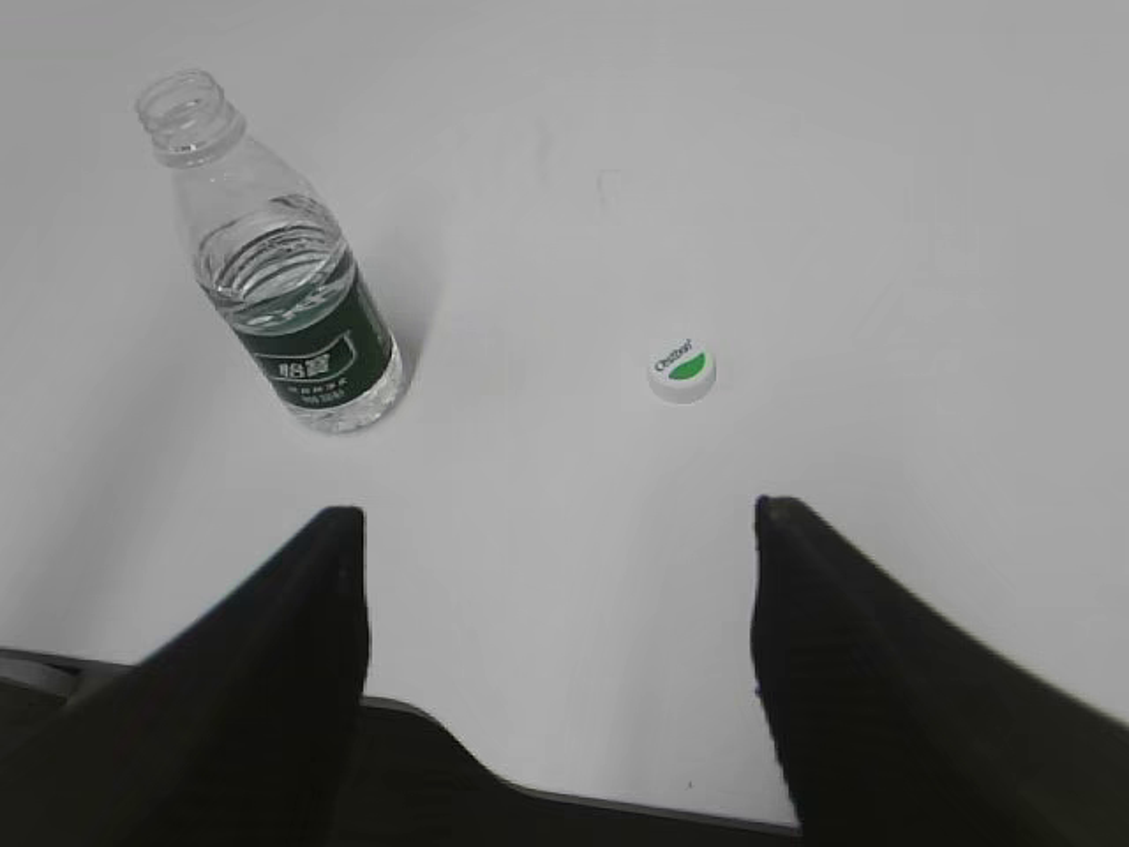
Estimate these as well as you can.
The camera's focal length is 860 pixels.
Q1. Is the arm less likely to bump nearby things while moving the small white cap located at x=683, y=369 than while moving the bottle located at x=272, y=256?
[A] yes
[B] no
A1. [A]

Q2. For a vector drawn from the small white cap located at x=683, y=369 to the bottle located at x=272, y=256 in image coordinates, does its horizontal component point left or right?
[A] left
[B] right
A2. [A]

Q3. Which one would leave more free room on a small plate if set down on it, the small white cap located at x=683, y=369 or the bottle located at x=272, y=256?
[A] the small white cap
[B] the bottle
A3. [A]

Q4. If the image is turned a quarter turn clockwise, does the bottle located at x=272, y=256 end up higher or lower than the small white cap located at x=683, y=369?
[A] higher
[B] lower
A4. [A]

